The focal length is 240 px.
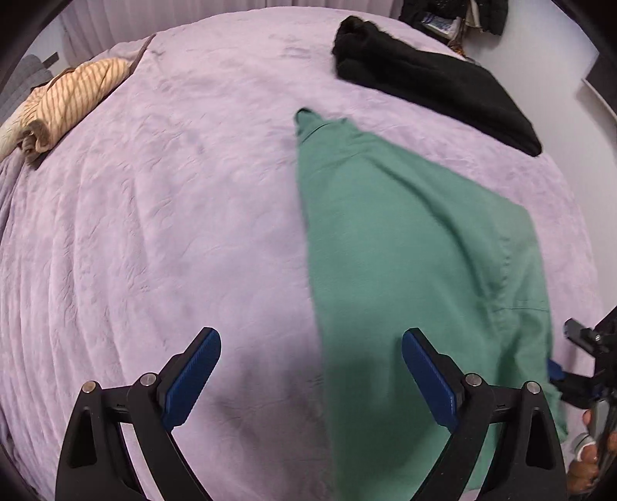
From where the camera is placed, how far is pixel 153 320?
172mm

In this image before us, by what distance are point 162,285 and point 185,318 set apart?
0.04 metres

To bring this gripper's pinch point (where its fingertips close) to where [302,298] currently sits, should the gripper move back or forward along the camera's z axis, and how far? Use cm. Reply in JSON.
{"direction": "forward", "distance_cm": 5.4}

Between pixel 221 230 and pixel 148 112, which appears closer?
pixel 221 230

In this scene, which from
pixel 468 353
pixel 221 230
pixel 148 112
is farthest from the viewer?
pixel 148 112

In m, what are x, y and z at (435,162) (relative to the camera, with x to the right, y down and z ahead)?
(0.162, -0.128, 0.254)

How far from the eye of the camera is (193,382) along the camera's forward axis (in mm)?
80

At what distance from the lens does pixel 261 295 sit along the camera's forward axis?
7.27 inches

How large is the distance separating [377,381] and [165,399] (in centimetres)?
12.8

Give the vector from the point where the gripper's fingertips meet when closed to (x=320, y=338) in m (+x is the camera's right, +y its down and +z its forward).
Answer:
(0.009, 0.024, 0.044)

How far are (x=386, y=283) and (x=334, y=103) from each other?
261 millimetres

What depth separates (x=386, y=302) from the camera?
0.514ft

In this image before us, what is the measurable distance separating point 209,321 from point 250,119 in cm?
23.6

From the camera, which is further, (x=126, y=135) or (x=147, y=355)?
(x=126, y=135)

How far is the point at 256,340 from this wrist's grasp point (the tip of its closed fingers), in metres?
0.06

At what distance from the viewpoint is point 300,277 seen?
0.19 metres

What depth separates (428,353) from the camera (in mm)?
94

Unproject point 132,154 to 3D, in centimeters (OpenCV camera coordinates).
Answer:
(-24.2, -14.7, 23.3)

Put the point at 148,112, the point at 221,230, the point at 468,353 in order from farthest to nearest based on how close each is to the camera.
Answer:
the point at 148,112 → the point at 221,230 → the point at 468,353

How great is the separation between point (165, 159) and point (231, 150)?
0.290ft

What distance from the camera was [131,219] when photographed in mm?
201

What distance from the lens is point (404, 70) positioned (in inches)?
10.23

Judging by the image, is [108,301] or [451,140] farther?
[451,140]

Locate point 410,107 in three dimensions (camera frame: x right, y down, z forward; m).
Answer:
(0.160, -0.244, 0.292)

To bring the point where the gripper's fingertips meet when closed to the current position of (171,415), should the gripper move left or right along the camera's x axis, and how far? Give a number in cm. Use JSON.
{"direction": "left", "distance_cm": 4.7}

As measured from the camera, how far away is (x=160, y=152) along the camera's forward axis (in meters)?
0.23

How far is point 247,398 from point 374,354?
101 millimetres
